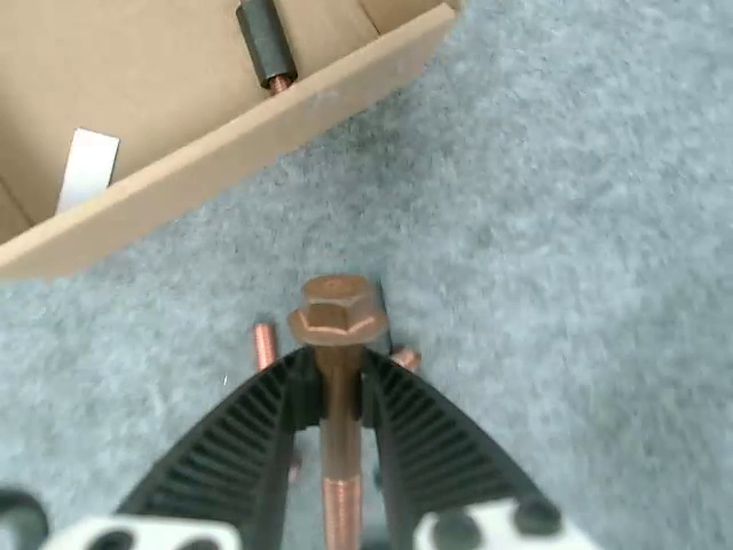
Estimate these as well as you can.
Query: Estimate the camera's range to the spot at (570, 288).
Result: 26.6 centimetres.
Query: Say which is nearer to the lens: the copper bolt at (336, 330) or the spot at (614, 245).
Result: The copper bolt at (336, 330).
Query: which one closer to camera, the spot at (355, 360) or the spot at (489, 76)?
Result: The spot at (355, 360).
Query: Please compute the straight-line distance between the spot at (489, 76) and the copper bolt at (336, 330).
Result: 19.8 centimetres.
